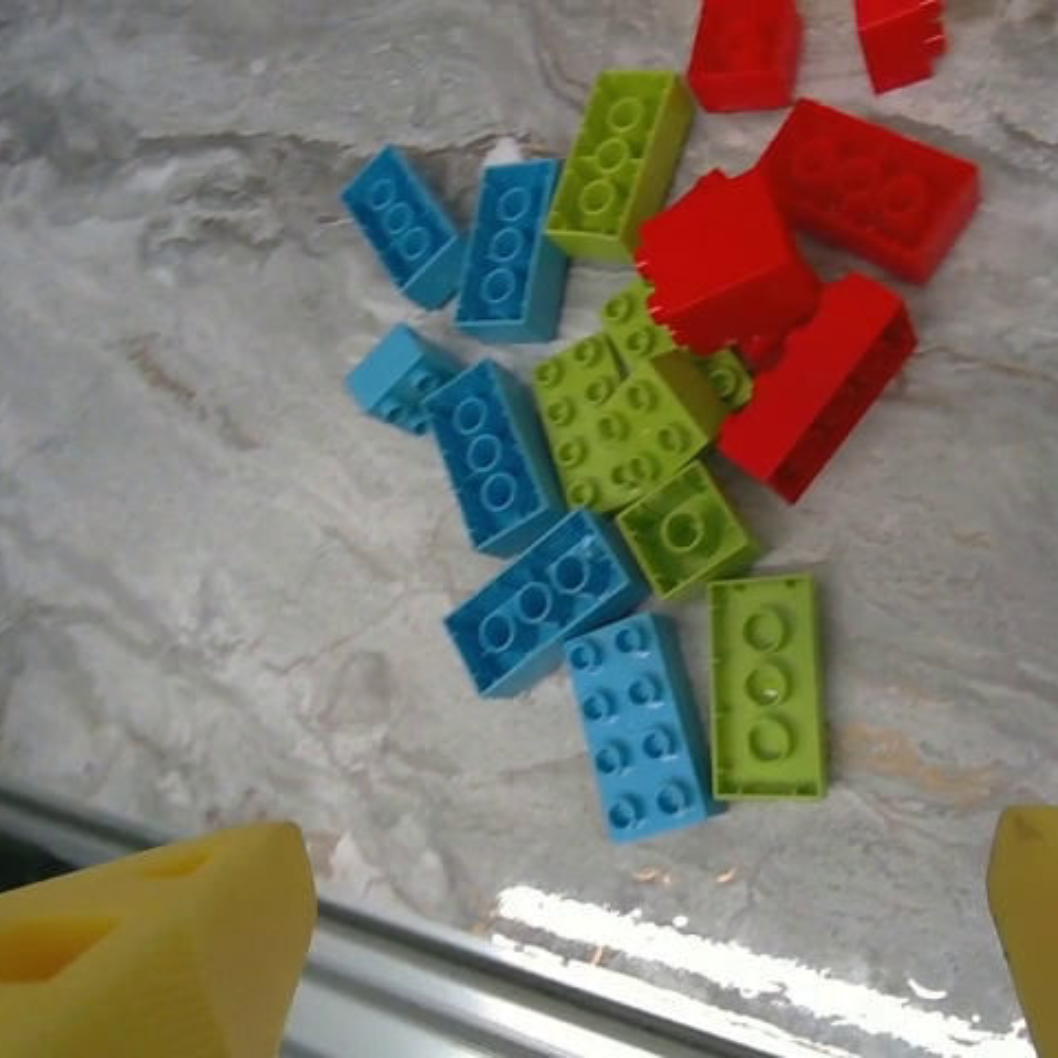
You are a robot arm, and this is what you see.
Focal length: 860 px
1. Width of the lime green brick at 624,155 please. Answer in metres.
0.037 metres
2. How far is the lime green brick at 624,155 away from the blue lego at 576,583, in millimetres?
150 millimetres
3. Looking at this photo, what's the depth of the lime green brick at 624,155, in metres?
0.299 metres
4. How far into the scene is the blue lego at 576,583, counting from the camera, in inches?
11.0 inches
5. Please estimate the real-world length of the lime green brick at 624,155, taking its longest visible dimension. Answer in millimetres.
68 millimetres
